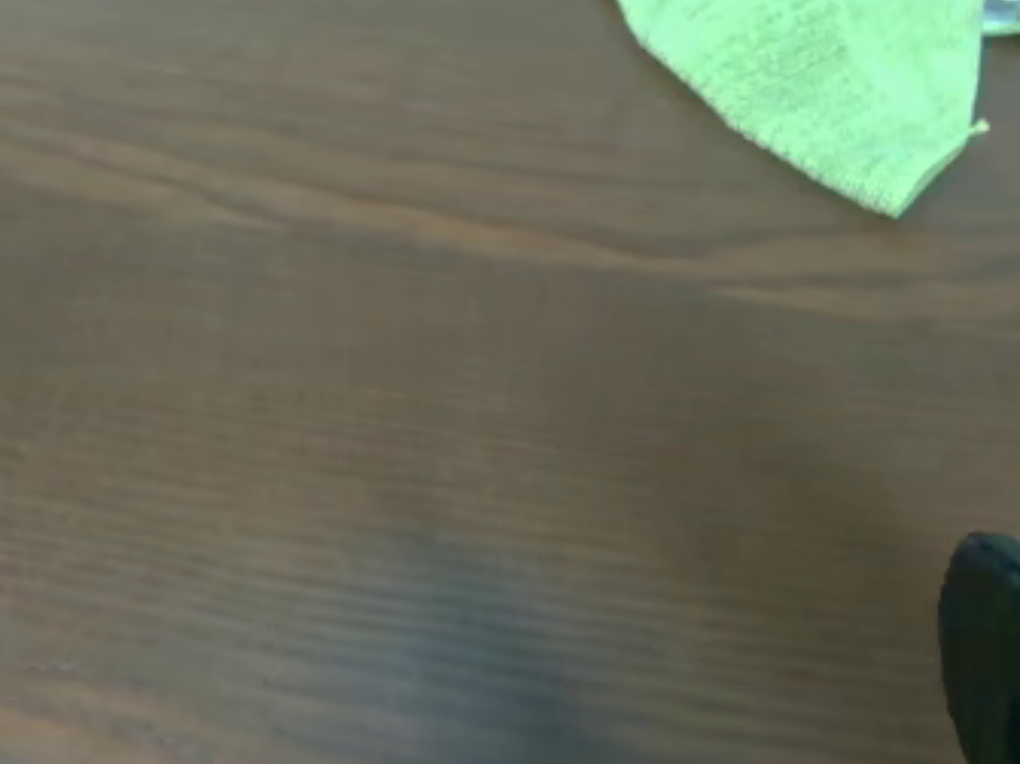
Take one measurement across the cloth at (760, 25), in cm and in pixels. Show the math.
Real size ≈ 14.9 cm
Opposite edges: (623, 14), (978, 43)
Size in pixels = √((978 − 623)² + (43 − 14)²) = 356 px
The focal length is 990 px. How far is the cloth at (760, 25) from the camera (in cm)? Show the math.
Distance from the camera = focal length × real size ÷ size in pixels = 990 × 14.9 ÷ 356 = 41.4 cm
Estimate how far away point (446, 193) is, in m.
0.347
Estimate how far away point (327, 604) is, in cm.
23.8
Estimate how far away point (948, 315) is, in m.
0.323
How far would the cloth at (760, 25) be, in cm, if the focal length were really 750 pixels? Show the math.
Distance from the camera = focal length × real size ÷ size in pixels = 750 × 14.9 ÷ 356 = 31.4 cm
